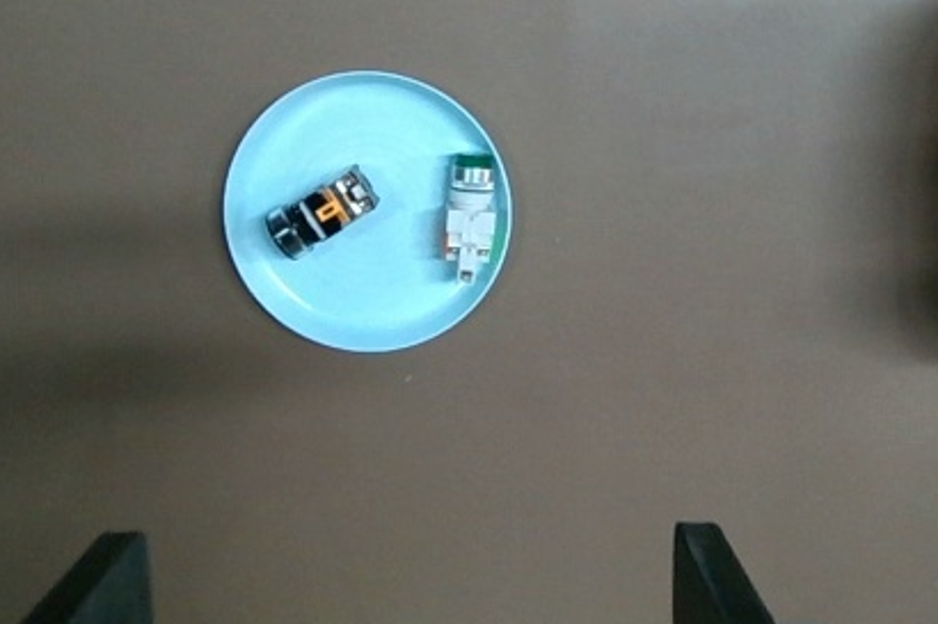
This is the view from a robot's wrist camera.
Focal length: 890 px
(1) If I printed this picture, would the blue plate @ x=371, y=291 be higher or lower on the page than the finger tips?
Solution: Higher.
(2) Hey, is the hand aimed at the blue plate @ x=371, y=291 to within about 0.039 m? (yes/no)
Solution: No.
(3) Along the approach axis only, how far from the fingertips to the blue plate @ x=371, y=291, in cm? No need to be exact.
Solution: 43 cm.
